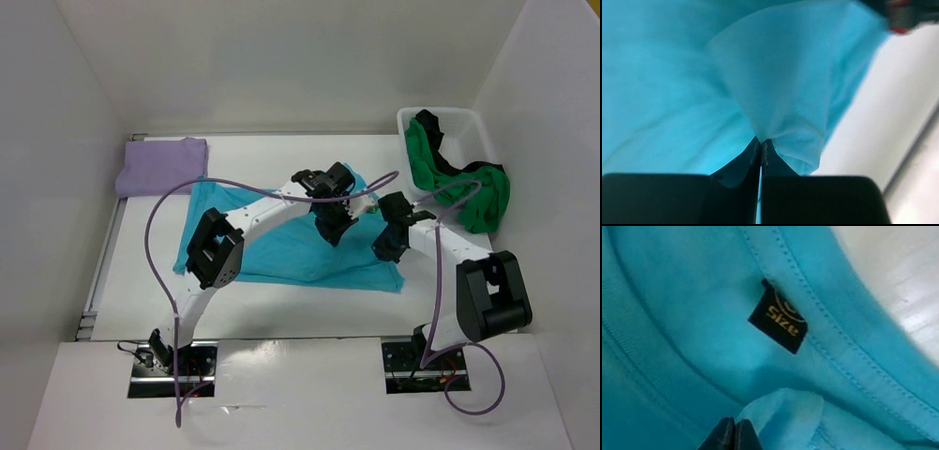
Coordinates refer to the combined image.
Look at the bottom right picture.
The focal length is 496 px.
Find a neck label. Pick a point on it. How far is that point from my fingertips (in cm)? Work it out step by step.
Where the fingertips would meet: pixel (735, 430), depth ≈ 14.9 cm
Neck label: pixel (778, 317), depth ≈ 13.6 cm
Ahead = object depth − fingertip depth = 13.6 − 14.9 = -1.3 cm
Right of the fingertips ≈ 1.2 cm
Down from the fingertips ≈ -3.3 cm
Total distance = √(ahead² + right² + down²) = √((-1.3)² + 1.2² + (-3.3)²) = 3.7 cm
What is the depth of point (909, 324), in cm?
14.6
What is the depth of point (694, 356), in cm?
16.6
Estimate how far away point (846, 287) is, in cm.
14.3
